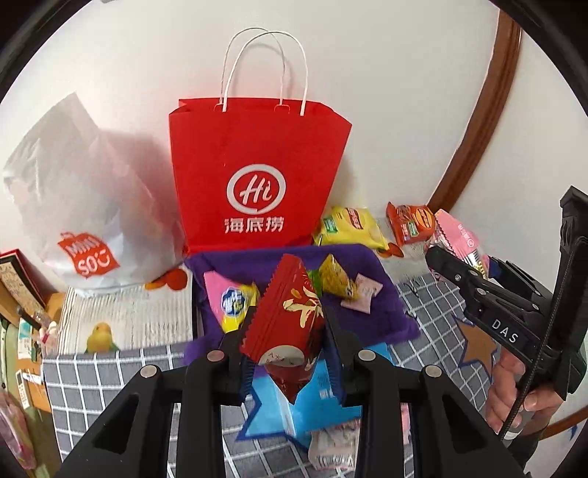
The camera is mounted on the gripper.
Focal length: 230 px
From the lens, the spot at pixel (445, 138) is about 42.9 centimeters away.
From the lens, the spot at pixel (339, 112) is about 34.0 centimeters away.
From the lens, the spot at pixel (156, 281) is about 34.6 centimeters away.
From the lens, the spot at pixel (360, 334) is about 33.9 centimeters away.
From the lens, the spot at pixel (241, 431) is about 21.8 centimeters away.
